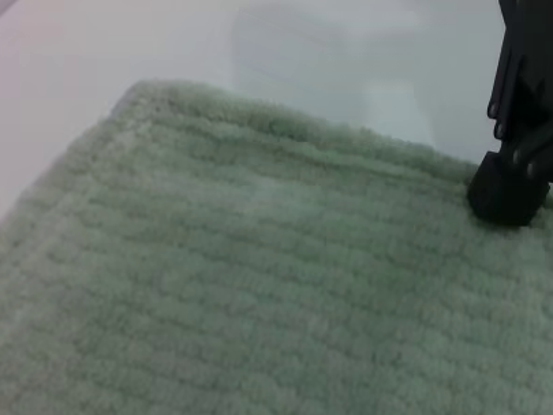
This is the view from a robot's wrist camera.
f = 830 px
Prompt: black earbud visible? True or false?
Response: false

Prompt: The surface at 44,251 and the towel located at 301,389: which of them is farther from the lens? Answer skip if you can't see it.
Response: the surface at 44,251

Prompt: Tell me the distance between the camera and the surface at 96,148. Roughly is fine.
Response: 324 millimetres

